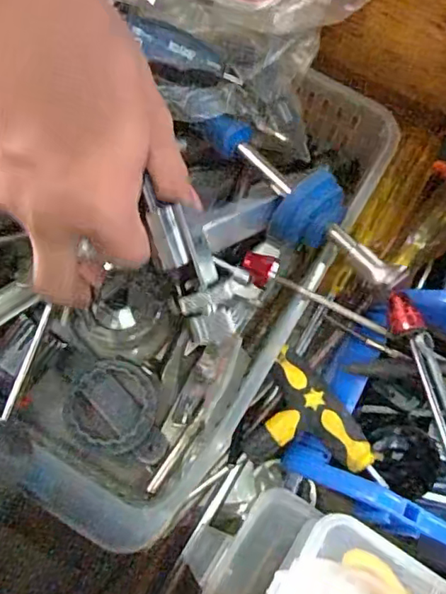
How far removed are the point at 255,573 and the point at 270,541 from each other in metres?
0.02

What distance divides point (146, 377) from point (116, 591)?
0.12m

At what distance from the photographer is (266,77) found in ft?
1.08

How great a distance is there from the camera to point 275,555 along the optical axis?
10.56 inches

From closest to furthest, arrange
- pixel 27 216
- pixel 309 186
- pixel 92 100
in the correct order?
1. pixel 92 100
2. pixel 27 216
3. pixel 309 186

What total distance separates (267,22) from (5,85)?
0.18 metres

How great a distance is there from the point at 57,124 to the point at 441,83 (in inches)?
9.75

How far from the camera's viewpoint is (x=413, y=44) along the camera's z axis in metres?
0.33

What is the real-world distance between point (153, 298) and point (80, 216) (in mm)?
119

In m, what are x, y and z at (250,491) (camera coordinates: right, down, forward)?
(0.016, 0.113, 0.319)

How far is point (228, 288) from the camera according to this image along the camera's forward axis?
27.5 centimetres

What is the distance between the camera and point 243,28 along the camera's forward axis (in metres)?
0.33

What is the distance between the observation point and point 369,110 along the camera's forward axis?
0.35m

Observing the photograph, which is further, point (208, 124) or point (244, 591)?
point (208, 124)

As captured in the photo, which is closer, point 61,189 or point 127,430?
point 61,189

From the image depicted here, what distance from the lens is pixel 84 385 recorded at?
321 mm

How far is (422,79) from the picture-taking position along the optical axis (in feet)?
1.14

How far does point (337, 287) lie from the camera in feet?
1.08

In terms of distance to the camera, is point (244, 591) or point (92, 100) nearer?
point (92, 100)

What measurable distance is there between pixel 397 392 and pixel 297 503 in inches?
3.21

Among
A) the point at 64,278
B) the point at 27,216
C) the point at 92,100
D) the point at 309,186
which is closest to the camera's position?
the point at 92,100

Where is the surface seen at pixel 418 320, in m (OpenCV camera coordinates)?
(0.103, 0.012, 0.292)

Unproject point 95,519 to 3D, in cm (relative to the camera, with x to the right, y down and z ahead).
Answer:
(-6.6, 11.4, 28.3)
